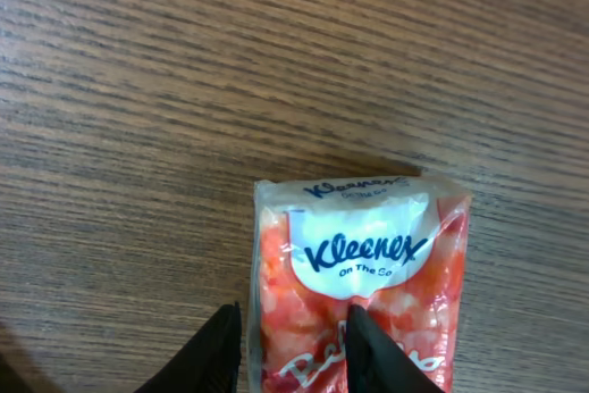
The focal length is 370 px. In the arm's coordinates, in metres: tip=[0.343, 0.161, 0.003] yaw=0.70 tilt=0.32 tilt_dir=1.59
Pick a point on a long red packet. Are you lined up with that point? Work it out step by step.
Long red packet: pixel (362, 237)
Where the gripper would land: (291, 323)
Offset right in the picture: about 0.012 m
Offset up in the picture: about 0.027 m
Picture right, in the arm's axes = (cos(yaw), sin(yaw)) = (cos(0.70), sin(0.70)) = (0.765, 0.644)
Picture up, in the arm's axes = (-sin(yaw), cos(yaw)) = (-0.644, 0.765)
Move = offset right * picture right + offset up * picture up = 0.012 * (0.765, 0.644) + 0.027 * (-0.644, 0.765) = (-0.008, 0.028) m
Target = tip + move = (0.343, 0.161) + (-0.008, 0.028) = (0.335, 0.189) m
Length of the move = sqrt((-0.008)^2 + 0.028^2) = 0.029 m
Lined up (within 0.02 m)? 0.029 >= 0.02, so no
